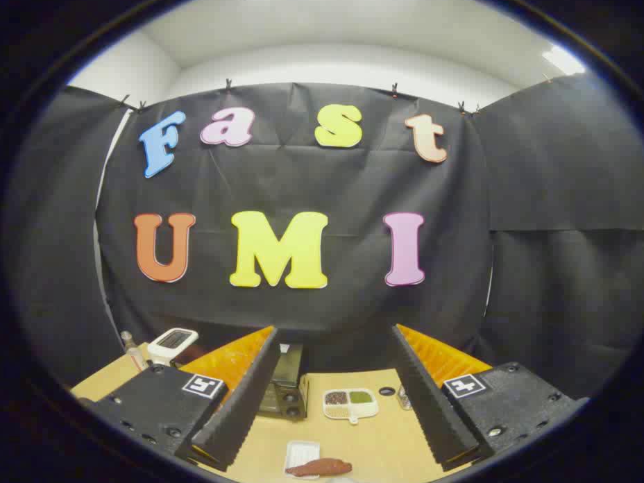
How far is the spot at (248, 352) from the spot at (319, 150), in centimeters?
roughly 83.2 cm
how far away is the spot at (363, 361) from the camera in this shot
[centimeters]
roughly 75.3 cm
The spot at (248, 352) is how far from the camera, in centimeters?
roughly 10.7 cm
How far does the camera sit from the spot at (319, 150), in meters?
roughly 0.794 m
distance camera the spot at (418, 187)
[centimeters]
roughly 79.4 cm
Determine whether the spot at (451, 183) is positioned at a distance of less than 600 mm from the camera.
no
